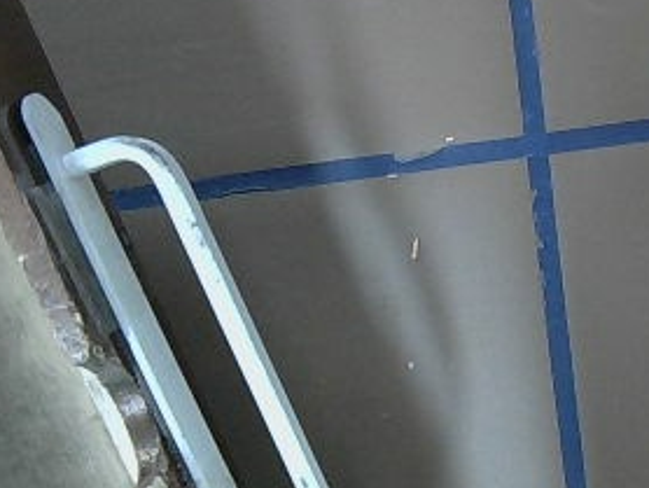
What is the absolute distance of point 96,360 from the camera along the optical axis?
12.93 inches

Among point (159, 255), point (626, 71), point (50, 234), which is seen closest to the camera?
point (50, 234)

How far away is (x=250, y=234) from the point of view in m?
0.503

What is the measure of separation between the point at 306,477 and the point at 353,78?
204 millimetres

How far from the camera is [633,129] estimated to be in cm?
47.1

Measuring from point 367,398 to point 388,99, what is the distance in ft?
0.444

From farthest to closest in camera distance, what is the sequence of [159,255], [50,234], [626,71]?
[159,255] > [626,71] > [50,234]

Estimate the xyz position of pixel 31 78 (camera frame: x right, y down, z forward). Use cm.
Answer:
(-9.3, -5.2, 37.2)

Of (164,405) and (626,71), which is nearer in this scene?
(164,405)

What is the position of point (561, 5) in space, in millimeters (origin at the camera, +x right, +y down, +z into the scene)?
(102, -103, 471)

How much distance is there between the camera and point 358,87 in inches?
19.24

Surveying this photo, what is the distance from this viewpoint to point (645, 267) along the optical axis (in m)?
0.476

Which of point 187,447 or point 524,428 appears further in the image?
point 524,428

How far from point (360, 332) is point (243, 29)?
0.143m

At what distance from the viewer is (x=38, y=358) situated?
0.465m

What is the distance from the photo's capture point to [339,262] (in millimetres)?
498

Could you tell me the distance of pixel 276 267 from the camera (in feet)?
1.649

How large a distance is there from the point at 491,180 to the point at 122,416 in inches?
8.35

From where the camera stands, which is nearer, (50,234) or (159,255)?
(50,234)

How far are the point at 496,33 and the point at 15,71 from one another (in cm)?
20.9

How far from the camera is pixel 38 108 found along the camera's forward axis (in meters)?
0.353

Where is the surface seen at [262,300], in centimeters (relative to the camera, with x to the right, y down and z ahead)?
(-2.8, 2.6, 50.5)
